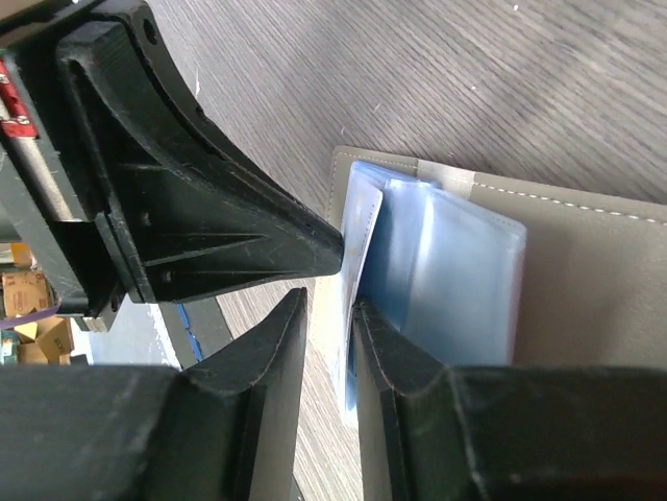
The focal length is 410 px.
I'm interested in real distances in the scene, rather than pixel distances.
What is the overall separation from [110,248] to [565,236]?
0.15 meters

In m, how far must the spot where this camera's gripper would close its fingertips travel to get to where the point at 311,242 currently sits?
0.03

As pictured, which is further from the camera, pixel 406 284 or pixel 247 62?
pixel 247 62

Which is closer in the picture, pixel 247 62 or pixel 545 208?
pixel 545 208

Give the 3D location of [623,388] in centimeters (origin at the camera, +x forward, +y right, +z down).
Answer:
(3.3, 2.4, 1.1)

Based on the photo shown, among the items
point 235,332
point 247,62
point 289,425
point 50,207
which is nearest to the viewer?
point 289,425

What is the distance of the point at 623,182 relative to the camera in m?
0.11

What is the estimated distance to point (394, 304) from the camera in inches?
5.31

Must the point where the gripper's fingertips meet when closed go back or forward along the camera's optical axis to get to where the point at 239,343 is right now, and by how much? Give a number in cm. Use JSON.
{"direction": "back", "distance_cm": 5.7}

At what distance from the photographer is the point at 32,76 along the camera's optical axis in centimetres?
9.7

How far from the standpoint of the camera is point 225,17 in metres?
0.26

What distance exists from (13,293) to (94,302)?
3.99 m

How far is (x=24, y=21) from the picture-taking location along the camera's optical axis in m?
0.11

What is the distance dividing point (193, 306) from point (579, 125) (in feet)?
1.00

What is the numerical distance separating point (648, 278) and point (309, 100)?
162 millimetres

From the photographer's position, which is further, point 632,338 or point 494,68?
point 494,68

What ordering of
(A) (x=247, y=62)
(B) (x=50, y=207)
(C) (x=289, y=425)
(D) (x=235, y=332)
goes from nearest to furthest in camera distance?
(C) (x=289, y=425) < (B) (x=50, y=207) < (A) (x=247, y=62) < (D) (x=235, y=332)

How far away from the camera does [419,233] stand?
0.429 feet

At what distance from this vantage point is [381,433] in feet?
0.19

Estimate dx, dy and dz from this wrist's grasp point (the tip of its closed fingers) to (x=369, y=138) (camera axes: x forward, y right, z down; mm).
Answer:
(29, 18, -67)

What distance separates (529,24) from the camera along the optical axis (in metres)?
0.12

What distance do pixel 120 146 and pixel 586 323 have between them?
15.1 cm

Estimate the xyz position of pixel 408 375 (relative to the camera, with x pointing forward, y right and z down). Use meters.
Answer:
(0.074, 0.013, 0.023)

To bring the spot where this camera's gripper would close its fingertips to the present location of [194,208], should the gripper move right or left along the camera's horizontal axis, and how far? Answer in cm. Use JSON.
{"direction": "left", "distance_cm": 4.8}

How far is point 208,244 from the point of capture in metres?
0.16

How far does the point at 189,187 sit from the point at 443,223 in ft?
0.28

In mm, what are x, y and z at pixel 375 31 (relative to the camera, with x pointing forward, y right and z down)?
(171, 17, -92)
